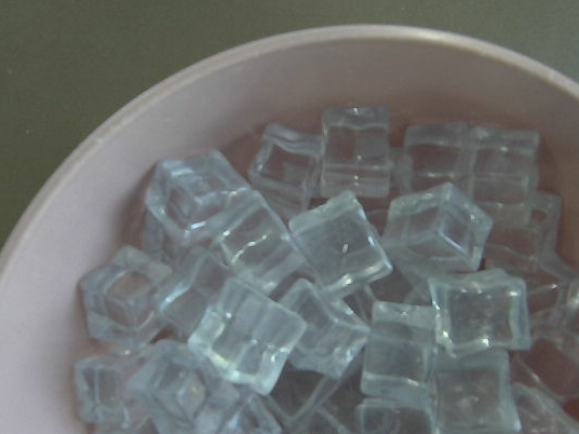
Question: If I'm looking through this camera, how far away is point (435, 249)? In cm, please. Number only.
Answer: 15.1

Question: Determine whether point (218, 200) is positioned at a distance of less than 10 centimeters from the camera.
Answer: no

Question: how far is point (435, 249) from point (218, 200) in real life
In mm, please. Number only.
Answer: 67

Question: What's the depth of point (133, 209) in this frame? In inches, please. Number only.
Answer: 6.0

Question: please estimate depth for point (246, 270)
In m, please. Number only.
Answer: 0.152

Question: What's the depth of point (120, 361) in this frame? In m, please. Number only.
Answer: 0.153

